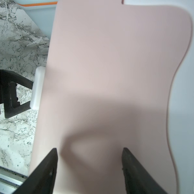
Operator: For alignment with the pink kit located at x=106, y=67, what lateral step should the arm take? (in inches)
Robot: About 0.6 inches to the right, I think.
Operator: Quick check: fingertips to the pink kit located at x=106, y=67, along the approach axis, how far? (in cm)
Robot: About 4.2 centimetres, forward only.
